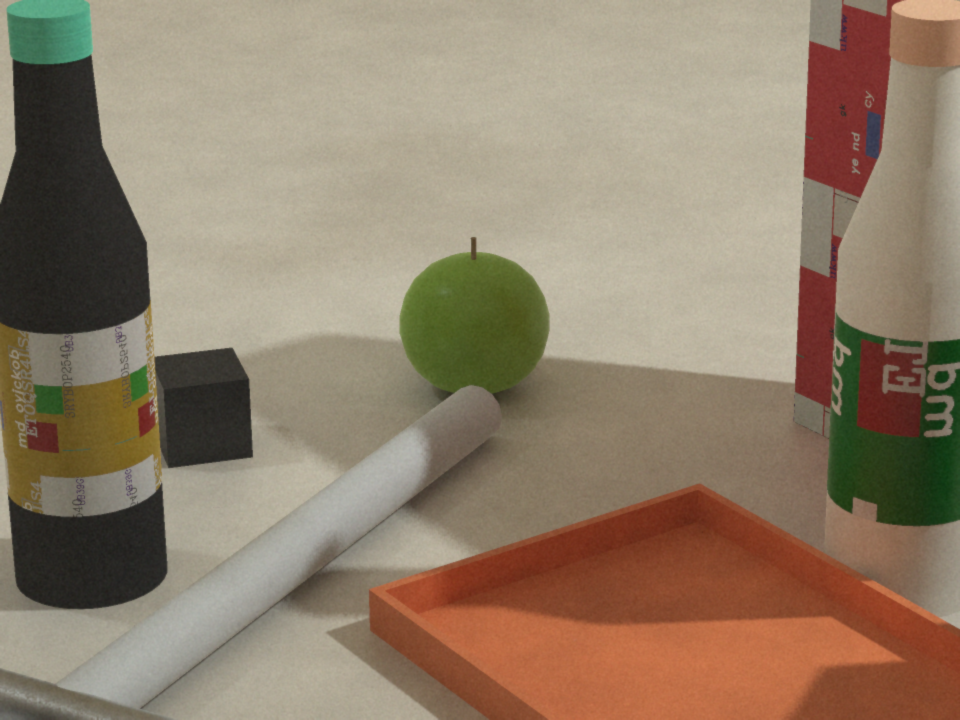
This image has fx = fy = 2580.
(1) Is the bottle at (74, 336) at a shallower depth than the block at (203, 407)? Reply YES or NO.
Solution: YES
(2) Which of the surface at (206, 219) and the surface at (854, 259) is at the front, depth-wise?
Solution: the surface at (854, 259)
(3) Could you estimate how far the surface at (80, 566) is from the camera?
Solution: ~0.990 m
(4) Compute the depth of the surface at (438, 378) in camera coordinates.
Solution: ~1.164 m
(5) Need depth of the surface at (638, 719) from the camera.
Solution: ~0.911 m
